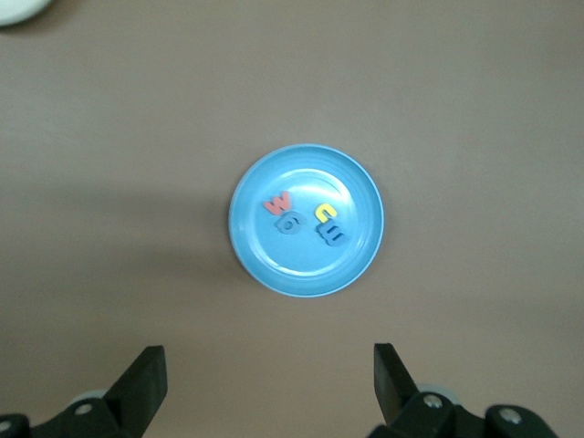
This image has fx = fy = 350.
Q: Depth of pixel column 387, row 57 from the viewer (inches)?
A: 18.0 inches
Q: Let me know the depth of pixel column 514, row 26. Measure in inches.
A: 18.0 inches
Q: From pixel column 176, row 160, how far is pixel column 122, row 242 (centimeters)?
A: 13.2 centimeters
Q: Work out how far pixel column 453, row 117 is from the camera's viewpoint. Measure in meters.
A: 0.469 meters
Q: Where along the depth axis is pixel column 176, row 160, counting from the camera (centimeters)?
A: 46.2 centimeters
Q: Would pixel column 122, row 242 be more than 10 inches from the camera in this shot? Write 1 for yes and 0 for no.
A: 1
